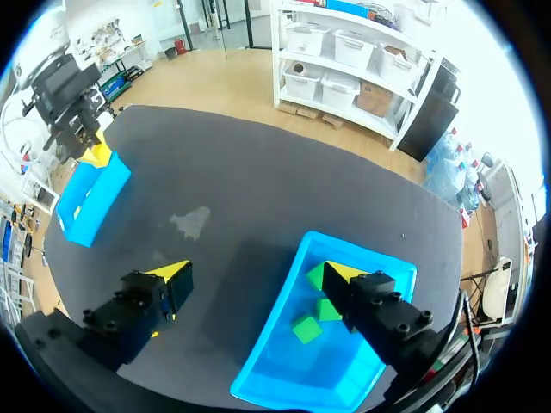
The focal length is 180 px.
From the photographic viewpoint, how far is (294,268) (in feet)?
0.588

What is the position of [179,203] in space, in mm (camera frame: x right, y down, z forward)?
(-154, 5, 305)

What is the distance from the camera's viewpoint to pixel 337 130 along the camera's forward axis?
1.315 metres

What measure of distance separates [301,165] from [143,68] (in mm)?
4330

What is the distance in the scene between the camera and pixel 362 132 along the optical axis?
4.258 feet

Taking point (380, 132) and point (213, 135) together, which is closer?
point (213, 135)

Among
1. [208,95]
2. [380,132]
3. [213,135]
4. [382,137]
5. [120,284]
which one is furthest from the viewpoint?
[208,95]

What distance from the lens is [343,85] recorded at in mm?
1024

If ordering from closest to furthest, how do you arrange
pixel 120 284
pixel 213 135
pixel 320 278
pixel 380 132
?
pixel 320 278, pixel 120 284, pixel 213 135, pixel 380 132

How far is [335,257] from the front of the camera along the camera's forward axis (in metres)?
0.225

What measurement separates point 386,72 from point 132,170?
4.666ft

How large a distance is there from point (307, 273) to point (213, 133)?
1.106 feet

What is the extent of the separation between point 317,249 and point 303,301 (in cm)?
7.9

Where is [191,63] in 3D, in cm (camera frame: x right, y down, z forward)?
(-124.1, -234.6, 225.2)

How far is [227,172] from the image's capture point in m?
0.327

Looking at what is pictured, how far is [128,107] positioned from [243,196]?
653mm

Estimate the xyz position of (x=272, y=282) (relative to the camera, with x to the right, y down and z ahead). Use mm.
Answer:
(11, 116, 241)

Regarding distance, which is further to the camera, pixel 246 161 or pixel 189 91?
pixel 189 91

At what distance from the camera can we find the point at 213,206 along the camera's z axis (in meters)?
0.298

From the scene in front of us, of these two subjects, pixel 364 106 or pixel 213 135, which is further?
pixel 364 106

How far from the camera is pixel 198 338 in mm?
202

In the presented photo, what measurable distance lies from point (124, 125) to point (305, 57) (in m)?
1.165

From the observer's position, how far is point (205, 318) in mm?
218
